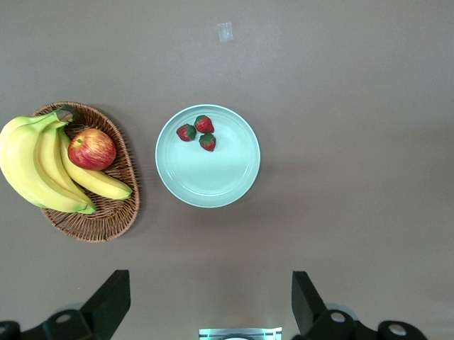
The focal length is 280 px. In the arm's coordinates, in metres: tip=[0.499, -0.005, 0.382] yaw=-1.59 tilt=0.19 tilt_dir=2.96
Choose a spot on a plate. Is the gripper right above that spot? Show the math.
Plate: pixel (213, 177)
Spot straight below the gripper: (229, 151)
Offset right in the picture ~ -0.032 m
Offset up in the picture ~ -0.052 m
Picture right, in the arm's axes = (cos(yaw), sin(yaw)) = (cos(-1.59), sin(-1.59)) = (-0.019, -1.000)
Picture up, in the arm's axes = (-sin(yaw), cos(yaw)) = (1.000, -0.019)
Move = offset right * picture right + offset up * picture up = -0.032 * (-0.019, -1.000) + (-0.052) * (1.000, -0.019) = (-0.051, 0.033) m
Target = tip + move = (0.499, -0.005) + (-0.051, 0.033) = (0.448, 0.028) m
Length of the move = sqrt((-0.051)**2 + 0.033**2) = 0.061 m
Lined up (within 0.02 m)? 0.061 >= 0.02, so no
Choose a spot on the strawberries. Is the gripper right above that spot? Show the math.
Strawberries: pixel (204, 124)
Spot straight below the gripper: (229, 151)
Offset right in the picture ~ -0.043 m
Offset up in the picture ~ 0.055 m
Picture right, in the arm's axes = (cos(yaw), sin(yaw)) = (cos(-1.59), sin(-1.59)) = (-0.019, -1.000)
Picture up, in the arm's axes = (-sin(yaw), cos(yaw)) = (1.000, -0.019)
Move = offset right * picture right + offset up * picture up = -0.043 * (-0.019, -1.000) + 0.055 * (1.000, -0.019) = (0.056, 0.042) m
Target = tip + move = (0.499, -0.005) + (0.056, 0.042) = (0.555, 0.037) m
Length of the move = sqrt(0.056**2 + 0.042**2) = 0.070 m
Lined up (within 0.02 m)? 0.070 >= 0.02, so no
